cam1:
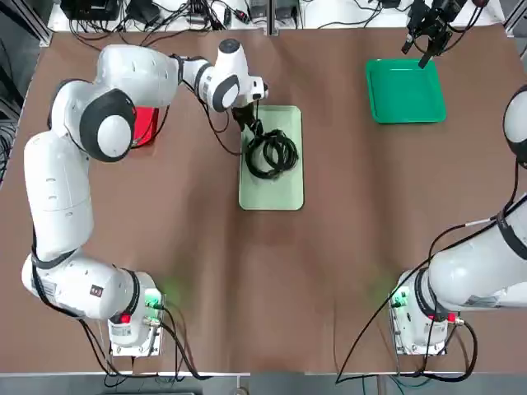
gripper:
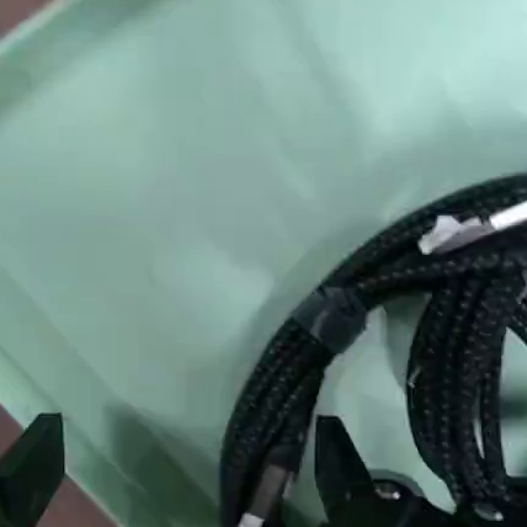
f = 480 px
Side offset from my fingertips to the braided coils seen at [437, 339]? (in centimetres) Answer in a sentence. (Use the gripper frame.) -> The lateral move that lines the hand up with the braided coils seen at [437, 339] is 7.9 centimetres to the right.
